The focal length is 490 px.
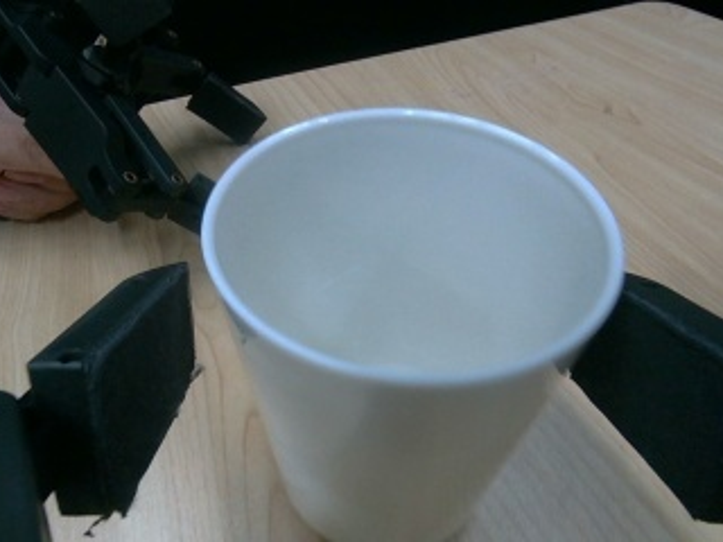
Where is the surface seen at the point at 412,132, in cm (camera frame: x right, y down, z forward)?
(1.0, -2.8, 9.9)

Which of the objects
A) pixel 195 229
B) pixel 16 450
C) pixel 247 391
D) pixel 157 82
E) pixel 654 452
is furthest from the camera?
pixel 157 82

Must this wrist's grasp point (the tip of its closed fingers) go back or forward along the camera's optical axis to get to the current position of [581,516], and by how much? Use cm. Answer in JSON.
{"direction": "forward", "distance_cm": 3.8}

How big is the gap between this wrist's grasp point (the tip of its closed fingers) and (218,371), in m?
0.096

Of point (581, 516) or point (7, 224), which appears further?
point (7, 224)

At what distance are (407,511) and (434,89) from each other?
30.4 cm

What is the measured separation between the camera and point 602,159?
284 mm

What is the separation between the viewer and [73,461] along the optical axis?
0.063 meters

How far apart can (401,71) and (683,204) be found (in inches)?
8.06

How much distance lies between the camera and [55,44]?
0.583ft

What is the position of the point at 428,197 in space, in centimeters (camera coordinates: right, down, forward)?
(1.5, -1.6, 10.9)

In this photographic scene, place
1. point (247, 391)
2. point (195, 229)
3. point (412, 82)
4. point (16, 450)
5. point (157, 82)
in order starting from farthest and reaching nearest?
point (412, 82)
point (157, 82)
point (195, 229)
point (247, 391)
point (16, 450)

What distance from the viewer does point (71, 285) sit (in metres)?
0.213

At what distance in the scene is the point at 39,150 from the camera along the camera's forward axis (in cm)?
19.6

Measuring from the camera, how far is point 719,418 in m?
0.067

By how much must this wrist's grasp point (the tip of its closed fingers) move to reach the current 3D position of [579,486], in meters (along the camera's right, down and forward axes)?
(0.066, 0.061, 0.044)

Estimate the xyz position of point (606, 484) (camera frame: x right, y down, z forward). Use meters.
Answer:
(0.077, 0.067, 0.157)

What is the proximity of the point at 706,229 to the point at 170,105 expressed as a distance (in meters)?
0.323

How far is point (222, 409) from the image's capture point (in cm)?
17.2

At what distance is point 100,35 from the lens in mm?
188

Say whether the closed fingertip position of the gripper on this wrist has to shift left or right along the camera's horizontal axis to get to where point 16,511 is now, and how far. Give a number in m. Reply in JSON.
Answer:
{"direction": "left", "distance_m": 0.036}

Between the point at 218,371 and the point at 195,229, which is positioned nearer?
the point at 218,371

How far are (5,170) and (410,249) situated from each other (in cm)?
19.6

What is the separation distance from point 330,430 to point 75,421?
35 millimetres

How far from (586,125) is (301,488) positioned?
0.287 meters

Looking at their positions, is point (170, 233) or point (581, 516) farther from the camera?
point (170, 233)

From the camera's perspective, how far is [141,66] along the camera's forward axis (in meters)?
0.216
